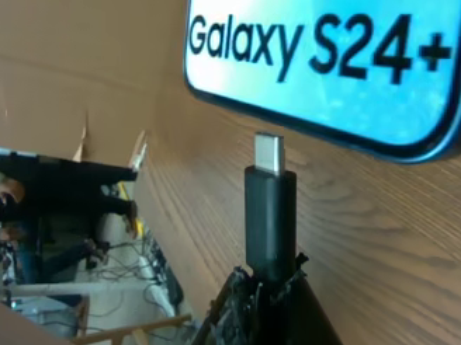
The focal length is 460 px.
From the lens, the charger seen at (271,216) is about 8.7 centimeters away.
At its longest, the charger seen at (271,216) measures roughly 2.7 centimeters.
